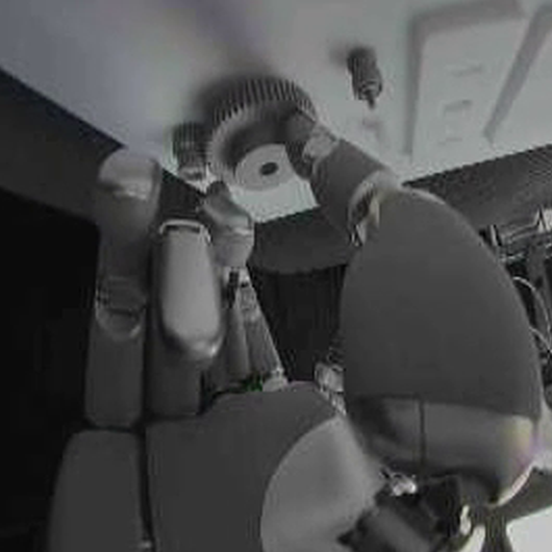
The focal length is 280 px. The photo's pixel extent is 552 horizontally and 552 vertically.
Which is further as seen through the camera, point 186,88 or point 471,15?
point 186,88

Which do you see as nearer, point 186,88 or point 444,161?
point 186,88

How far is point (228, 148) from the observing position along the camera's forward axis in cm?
13.0

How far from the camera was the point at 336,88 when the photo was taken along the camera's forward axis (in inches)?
4.83

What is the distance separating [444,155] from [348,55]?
13.9 cm

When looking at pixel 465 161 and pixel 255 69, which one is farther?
pixel 465 161

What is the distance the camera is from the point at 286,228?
35.9 centimetres

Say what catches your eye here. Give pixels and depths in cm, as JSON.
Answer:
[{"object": "small round grey gear", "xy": [259, 132], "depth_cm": 12.1}]

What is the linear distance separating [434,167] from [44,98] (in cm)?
28.4

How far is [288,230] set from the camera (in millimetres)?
366

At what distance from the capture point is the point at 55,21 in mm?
66

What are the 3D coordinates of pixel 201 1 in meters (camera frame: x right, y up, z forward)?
(-0.027, 0.074, 0.074)

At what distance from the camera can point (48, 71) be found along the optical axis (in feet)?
0.28

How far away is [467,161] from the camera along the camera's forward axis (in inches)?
8.15

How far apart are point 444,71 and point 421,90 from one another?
0.59 inches

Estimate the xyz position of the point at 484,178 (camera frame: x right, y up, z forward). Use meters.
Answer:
(0.235, 0.081, 0.253)

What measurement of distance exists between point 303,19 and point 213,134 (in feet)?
0.19

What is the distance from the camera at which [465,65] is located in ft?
0.32
